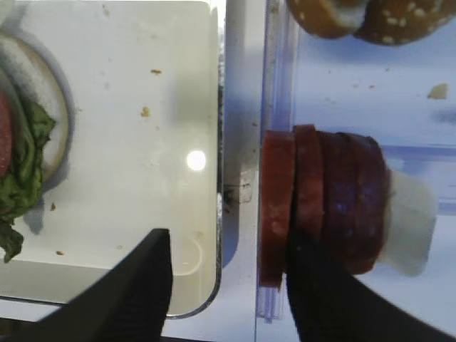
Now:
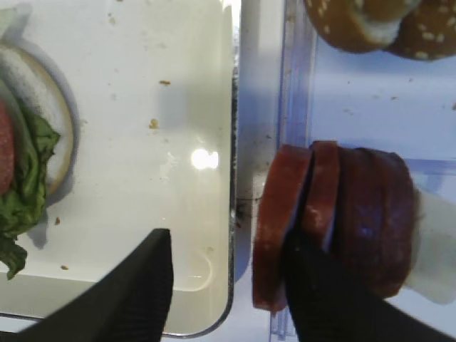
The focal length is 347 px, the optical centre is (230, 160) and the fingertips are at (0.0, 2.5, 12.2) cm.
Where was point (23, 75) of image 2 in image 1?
[20, 63]
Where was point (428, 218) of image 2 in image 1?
[398, 195]
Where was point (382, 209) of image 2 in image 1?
[356, 185]
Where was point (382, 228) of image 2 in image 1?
[355, 203]
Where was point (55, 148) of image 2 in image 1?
[51, 134]
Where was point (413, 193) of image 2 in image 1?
[385, 172]
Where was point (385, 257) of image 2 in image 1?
[358, 232]
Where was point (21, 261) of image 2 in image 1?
[17, 245]
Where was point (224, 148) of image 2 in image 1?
[211, 135]
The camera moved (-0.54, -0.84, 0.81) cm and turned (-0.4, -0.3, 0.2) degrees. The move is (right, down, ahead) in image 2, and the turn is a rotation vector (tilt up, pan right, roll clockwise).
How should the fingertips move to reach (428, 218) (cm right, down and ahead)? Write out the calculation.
Match in image 1: (398, 195)
Lens distortion: small
With the camera's turn undone = (398, 195) rotated by (0.4, 0.3, -0.2) degrees = (400, 192)
Parallax in x = 400 - 428 = -28 px
Pixels from centre = 400 - 230 = 170 px
Depth = (focal length · move right - pixels from centre · move ahead) / parallax = (347 · (-0.54) - 170 · 0.81) / (-28) = (-187.38 - 137.7) / (-28) = -325.08 / (-28) = 11.6 cm
Right of the camera = (x - centre x) · depth / focal length = (428 - 230) · 11.6 / 347 = 6.6 cm
Down from the camera = (y - centre y) · depth / focal length = (218 - 160) · 11.6 / 347 = 1.9 cm
From the fingertips = (right, down, depth) - fingertips = (6.6, 1.9, 11.6) - (0.0, 2.5, 12.2) = (6.6, -0.6, -0.6) cm
If I closed now, would that point be between the fingertips? no
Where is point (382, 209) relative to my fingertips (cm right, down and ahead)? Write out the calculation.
Match in image 1: (356, 185)
Lens distortion: small
With the camera's turn undone = (356, 185) rotated by (0.4, 0.3, -0.2) degrees = (358, 182)
Parallax in y = 182 - 209 = -27 px
Pixels from centre = 182 - 160 = 22 px
Depth = (focal length · move down - pixels from centre · move ahead) / parallax = (347 · (-0.84) - 22 · 0.81) / (-27) = (-291.48 - 17.82) / (-27) = -309.3 / (-27) = 11.5 cm
Right of the camera = (x - centre x) · depth / focal length = (382 - 230) · 11.5 / 347 = 5.0 cm
Down from the camera = (y - centre y) · depth / focal length = (209 - 160) · 11.5 / 347 = 1.6 cm
From the fingertips = (right, down, depth) - fingertips = (5.0, 1.6, 11.5) - (0.0, 2.5, 12.2) = (5.0, -0.9, -0.7) cm
If I closed now, would that point be between the fingertips? no
